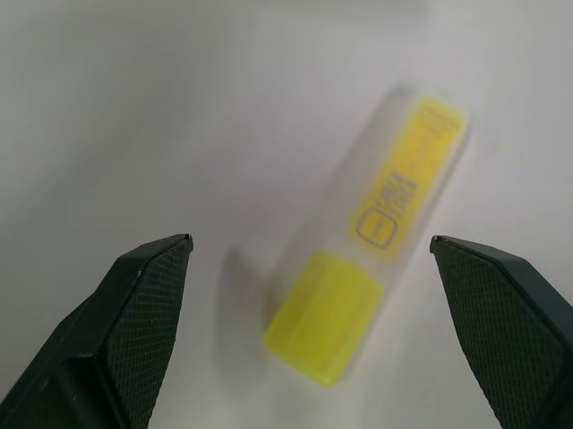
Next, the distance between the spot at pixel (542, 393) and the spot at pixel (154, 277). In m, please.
Approx. 0.074 m
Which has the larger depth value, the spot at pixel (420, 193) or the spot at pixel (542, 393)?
The spot at pixel (420, 193)
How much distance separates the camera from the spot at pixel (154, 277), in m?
Approx. 0.074 m
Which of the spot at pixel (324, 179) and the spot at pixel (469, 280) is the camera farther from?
The spot at pixel (324, 179)
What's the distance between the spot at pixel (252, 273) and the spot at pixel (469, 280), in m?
Approx. 0.066 m
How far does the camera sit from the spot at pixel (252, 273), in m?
Approx. 0.121 m
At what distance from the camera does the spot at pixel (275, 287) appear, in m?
Approx. 0.119 m
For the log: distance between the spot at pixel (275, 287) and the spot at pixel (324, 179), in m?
Approx. 0.047 m
